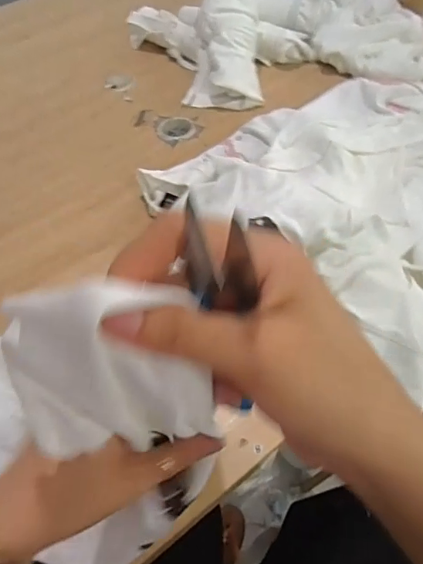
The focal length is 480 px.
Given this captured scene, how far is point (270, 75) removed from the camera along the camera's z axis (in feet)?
2.968

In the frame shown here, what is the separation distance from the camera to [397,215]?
24.88 inches

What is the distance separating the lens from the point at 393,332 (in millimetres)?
521

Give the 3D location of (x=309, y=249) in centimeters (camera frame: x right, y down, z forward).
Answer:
(10.9, -3.7, 53.1)

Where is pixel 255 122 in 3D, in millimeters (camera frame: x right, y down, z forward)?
(72, -265, 778)

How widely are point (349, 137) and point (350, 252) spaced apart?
268mm

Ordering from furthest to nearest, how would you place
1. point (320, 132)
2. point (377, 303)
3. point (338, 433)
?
point (320, 132) > point (377, 303) > point (338, 433)

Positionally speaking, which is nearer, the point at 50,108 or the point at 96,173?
the point at 96,173

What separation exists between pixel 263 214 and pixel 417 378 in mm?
244

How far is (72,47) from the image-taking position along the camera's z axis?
3.203ft

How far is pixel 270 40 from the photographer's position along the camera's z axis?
878mm

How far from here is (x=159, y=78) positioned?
892 mm

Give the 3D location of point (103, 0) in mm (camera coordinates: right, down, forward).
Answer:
(-264, -688, 1120)

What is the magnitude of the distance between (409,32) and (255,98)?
0.315 m

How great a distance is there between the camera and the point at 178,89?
87.1 cm

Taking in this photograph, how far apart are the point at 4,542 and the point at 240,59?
2.550 feet

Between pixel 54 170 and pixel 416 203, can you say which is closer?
pixel 416 203

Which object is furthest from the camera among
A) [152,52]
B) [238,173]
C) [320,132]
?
[152,52]

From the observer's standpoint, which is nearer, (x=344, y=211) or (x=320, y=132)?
(x=344, y=211)

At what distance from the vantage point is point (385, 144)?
0.733 metres

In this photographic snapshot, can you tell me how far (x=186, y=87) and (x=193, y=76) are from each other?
38mm

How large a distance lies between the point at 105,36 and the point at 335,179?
65.2 cm

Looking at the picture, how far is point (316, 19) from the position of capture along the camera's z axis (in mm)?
909
